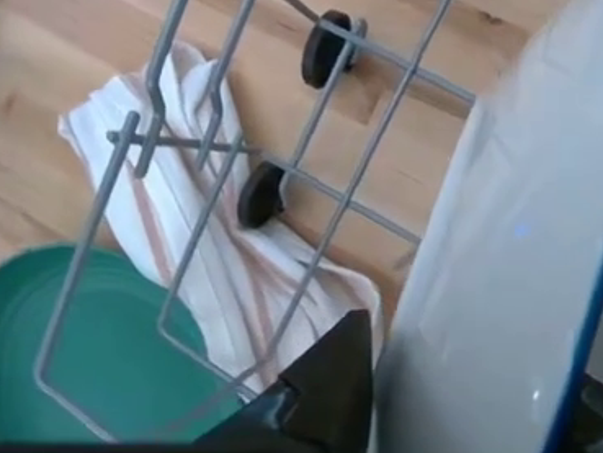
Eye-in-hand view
How far must you still advance to be level with the teal plate at pixel 129,378 (inches)?

about 9.1 in

How far is the white plate at pixel 481,367 from where the fingertips are (inches)?

about 1.4 in

Looking down from my wrist, is the teal plate at pixel 129,378 off to my left? Return a boolean.

true

Up or down in my own frame, to aim at the teal plate at pixel 129,378?

down

